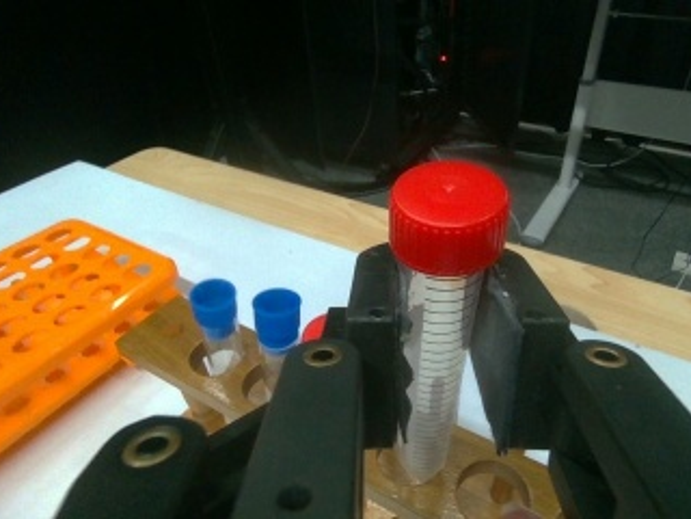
Out of point (635, 262) and point (122, 208), which one is the farther away?
A: point (635, 262)
B: point (122, 208)
A
depth of point (435, 63)
A: 6.2ft
B: 1.7ft
C: 4.0ft
D: 2.6ft
A
Can you tell how far point (597, 215) is from the camera?
A: 4.8ft
B: 20.0ft
C: 9.8ft
D: 40.6ft
A
I'd like the distance from the camera to point (48, 453).
A: 0.9ft
B: 1.7ft
C: 0.5ft
A
